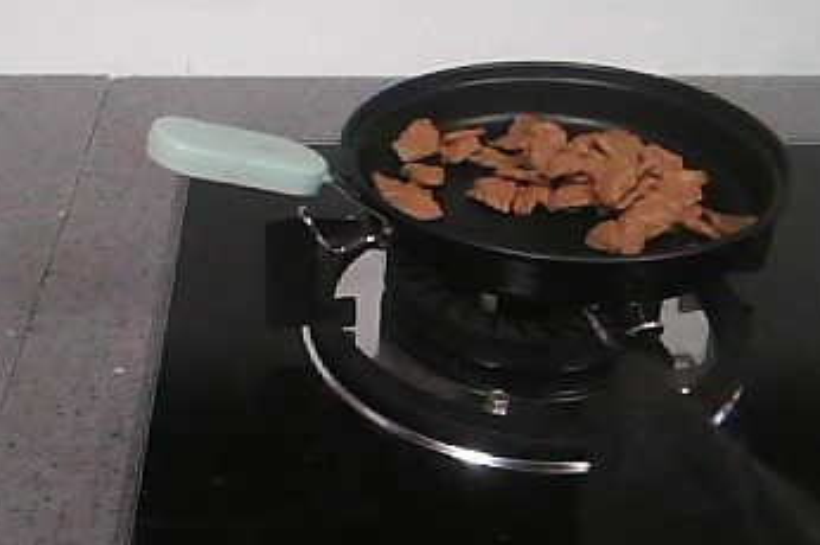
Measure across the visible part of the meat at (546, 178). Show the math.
Physical size ≈ 12.1 cm
Edges: (396, 152), (704, 206)
Apparent size = √((704 - 396)² + (206 - 152)²) = 313 px
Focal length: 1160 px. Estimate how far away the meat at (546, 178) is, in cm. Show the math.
Depth = focal length · physical size / apparent size = 1160 · 12.1 / 313 = 44.8 cm
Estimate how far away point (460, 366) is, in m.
0.439
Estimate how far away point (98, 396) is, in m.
0.460
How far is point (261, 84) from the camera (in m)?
0.710
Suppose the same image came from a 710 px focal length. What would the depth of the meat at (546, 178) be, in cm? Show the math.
Depth = focal length · physical size / apparent size = 710 · 12.1 / 313 = 27.4 cm
